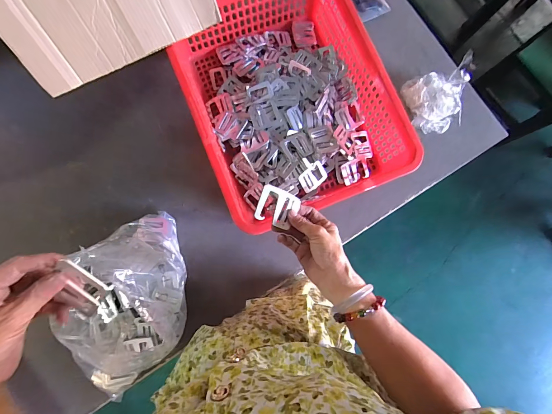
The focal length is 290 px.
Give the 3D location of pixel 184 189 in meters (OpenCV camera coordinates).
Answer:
(-0.205, -0.040, 0.646)

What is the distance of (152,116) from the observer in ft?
2.164

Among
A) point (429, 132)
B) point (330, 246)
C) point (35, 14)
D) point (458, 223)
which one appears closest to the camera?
point (330, 246)

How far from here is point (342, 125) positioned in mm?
639

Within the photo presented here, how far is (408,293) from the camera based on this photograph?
170.9cm

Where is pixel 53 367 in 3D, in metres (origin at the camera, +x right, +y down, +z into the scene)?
(-0.457, 0.329, 0.591)

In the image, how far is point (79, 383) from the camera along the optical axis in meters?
0.596

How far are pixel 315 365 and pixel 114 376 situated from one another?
411mm

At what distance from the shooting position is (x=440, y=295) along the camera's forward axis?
1627mm

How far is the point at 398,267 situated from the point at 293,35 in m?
1.450

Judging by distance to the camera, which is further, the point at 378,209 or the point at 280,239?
the point at 378,209

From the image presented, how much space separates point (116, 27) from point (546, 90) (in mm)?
1481

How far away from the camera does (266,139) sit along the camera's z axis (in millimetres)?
612

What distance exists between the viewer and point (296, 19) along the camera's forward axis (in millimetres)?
682

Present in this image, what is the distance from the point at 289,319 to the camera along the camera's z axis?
0.436 metres

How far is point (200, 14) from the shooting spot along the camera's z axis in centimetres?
54.1

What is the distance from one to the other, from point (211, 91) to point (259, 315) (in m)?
0.503

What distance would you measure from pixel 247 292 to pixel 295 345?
0.266m

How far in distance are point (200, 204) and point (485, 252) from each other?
1.526m

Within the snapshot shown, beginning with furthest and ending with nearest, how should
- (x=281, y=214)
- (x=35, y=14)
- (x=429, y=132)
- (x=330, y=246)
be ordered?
(x=429, y=132)
(x=35, y=14)
(x=281, y=214)
(x=330, y=246)

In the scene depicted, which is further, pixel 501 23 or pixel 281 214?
pixel 501 23

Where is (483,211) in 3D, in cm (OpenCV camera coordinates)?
(102.6, 2.4, 142.5)

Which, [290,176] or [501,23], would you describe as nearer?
[290,176]
